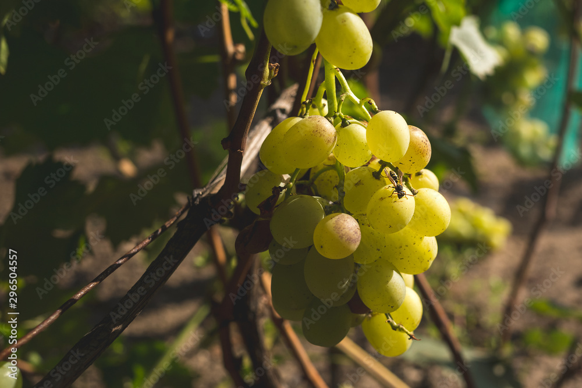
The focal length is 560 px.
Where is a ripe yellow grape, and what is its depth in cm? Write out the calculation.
Position in the image: (344, 39)
Opposite edges: (331, 9), (357, 68)
Apparent span = √((357 − 331)² + (68 − 9)²) = 64 px
Real span ≈ 2.4 cm
Depth = focal length × real span ÷ apparent span = 560 × 2.4 ÷ 64 = 21.0 cm
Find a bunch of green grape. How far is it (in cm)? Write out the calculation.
Position in the image: (350, 224)
Opposite edges: (336, 114), (379, 352)
Apparent span = √((379 − 336)² + (352 − 114)²) = 242 px
Real span ≈ 10.4 cm
Depth = focal length × real span ÷ apparent span = 560 × 10.4 ÷ 242 = 24.1 cm
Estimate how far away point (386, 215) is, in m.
0.226
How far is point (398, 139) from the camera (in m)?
0.217
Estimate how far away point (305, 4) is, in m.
0.190
